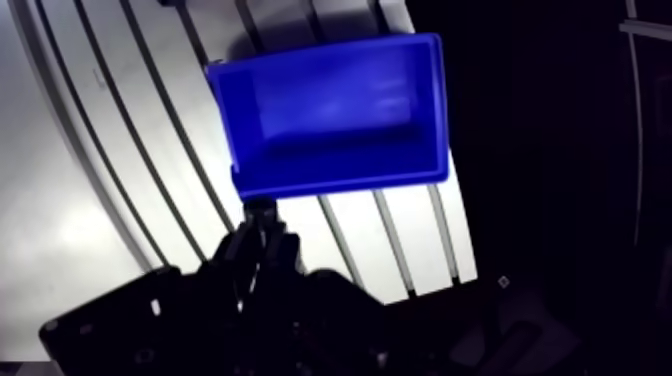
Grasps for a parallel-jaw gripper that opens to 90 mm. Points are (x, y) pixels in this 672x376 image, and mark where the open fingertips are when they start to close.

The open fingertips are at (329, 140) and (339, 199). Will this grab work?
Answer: Yes

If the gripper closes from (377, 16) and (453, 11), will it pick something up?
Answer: No

